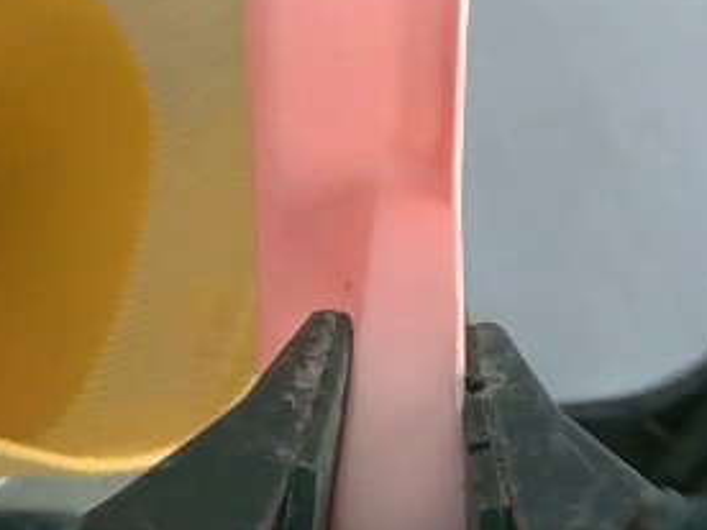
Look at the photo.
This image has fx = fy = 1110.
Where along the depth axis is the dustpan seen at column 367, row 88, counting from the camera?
15.4 cm

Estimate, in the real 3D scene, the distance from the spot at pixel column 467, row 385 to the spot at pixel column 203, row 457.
3.0 cm

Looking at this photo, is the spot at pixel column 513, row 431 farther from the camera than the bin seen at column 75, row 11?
No

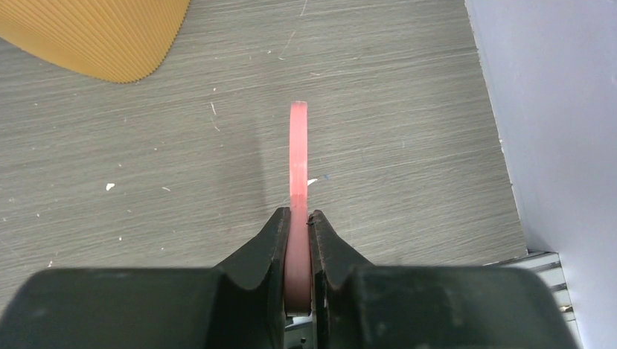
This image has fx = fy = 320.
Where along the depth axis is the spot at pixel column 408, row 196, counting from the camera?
42.4 cm

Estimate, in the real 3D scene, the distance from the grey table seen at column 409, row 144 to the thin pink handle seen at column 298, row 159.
30.4 cm

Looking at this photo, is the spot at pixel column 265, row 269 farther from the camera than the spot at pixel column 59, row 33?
No

